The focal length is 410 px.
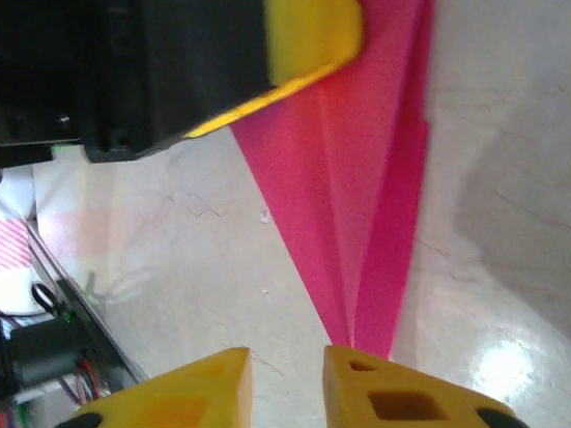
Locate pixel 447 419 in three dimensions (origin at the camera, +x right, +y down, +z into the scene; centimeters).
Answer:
(2.4, 3.1, 6.1)

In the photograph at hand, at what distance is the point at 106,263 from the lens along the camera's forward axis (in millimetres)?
356

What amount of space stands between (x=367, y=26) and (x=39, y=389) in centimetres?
44.7

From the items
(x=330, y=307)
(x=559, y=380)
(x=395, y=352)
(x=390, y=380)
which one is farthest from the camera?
(x=330, y=307)

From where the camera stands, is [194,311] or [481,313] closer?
[481,313]

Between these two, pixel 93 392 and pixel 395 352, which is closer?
pixel 395 352

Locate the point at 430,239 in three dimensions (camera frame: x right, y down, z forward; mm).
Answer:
(42, 8, 119)

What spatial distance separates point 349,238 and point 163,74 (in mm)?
80

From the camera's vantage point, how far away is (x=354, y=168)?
0.450ft

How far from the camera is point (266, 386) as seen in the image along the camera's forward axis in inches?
7.53

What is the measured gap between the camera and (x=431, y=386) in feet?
0.231

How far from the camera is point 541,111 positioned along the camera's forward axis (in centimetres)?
9.4

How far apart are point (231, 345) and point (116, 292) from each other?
0.175m

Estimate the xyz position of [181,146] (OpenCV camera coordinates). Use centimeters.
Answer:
(-5.8, -3.8, 22.7)

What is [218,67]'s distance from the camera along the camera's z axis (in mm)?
104

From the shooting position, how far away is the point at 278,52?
103 mm

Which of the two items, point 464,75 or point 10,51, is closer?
point 10,51

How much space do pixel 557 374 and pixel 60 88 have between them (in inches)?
5.85

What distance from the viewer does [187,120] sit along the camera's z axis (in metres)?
0.106

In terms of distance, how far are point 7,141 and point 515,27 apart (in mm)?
119

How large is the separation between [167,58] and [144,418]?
3.23 inches

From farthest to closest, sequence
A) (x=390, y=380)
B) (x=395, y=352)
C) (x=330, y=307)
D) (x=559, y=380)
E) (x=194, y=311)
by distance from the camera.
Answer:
(x=194, y=311) > (x=330, y=307) > (x=395, y=352) > (x=559, y=380) > (x=390, y=380)

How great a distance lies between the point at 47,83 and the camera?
4.18 inches
